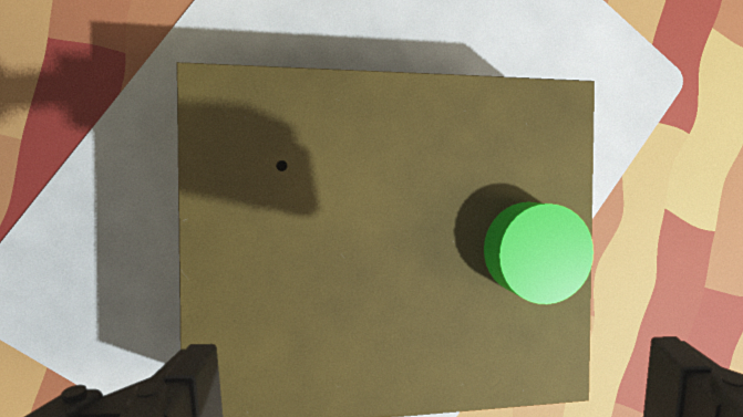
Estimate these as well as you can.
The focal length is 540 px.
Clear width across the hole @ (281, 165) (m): 0.005
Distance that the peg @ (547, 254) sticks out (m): 0.020
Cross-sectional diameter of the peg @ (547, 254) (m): 0.044
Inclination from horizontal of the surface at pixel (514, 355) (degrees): 0
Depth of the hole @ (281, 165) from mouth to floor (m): 0.009
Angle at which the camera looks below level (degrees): 82
